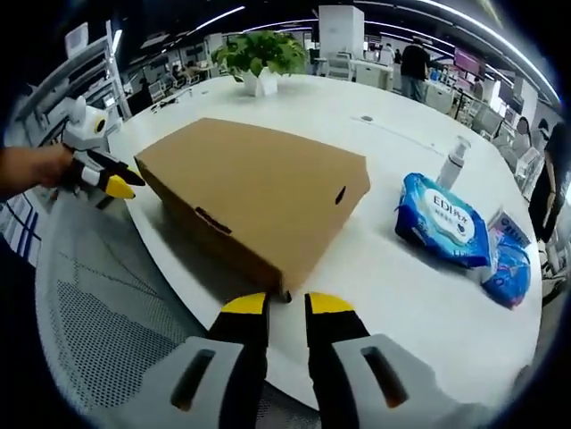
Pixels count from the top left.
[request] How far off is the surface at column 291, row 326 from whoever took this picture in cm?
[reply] 16.5 centimeters
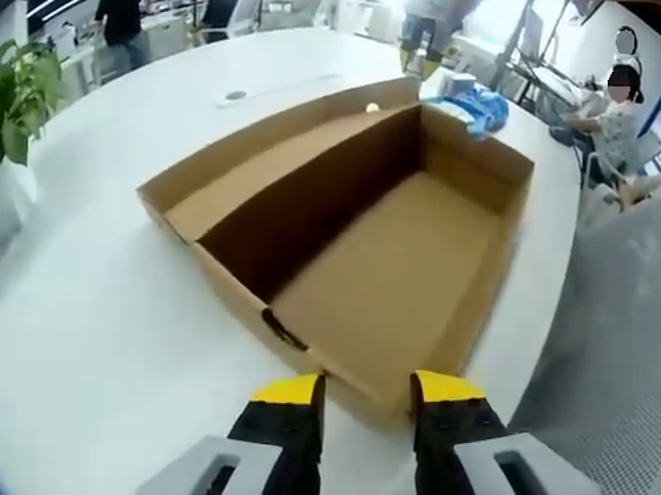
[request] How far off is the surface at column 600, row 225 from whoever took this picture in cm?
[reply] 28.1 centimeters
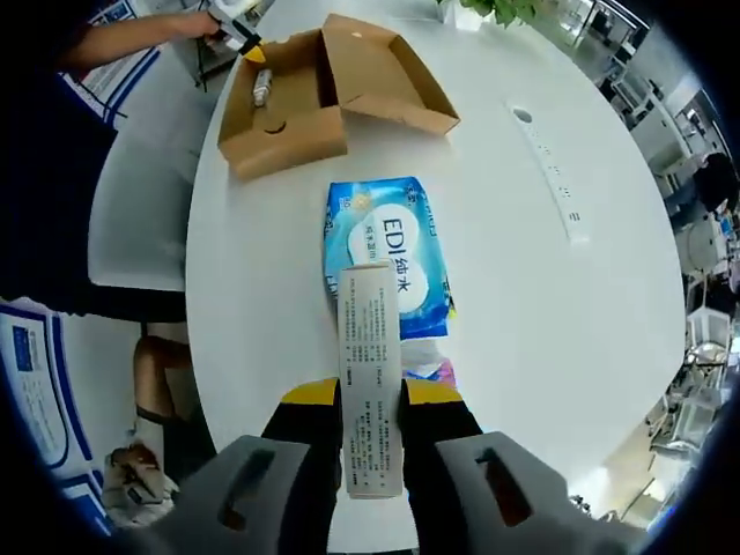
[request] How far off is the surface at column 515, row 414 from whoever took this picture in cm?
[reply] 23.1 centimeters
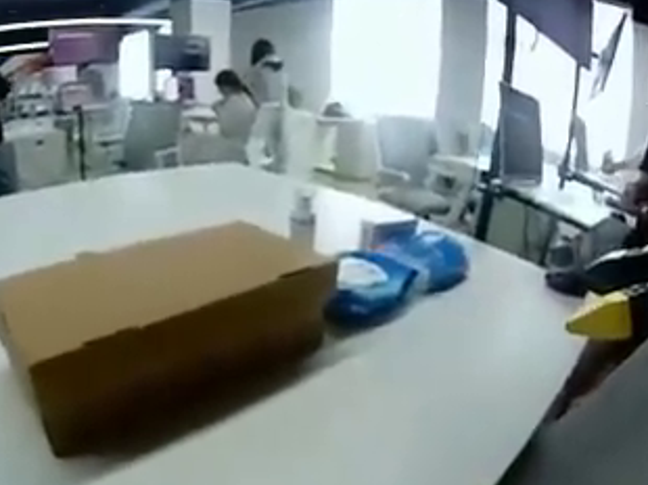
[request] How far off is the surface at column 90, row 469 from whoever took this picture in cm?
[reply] 24.9 centimeters
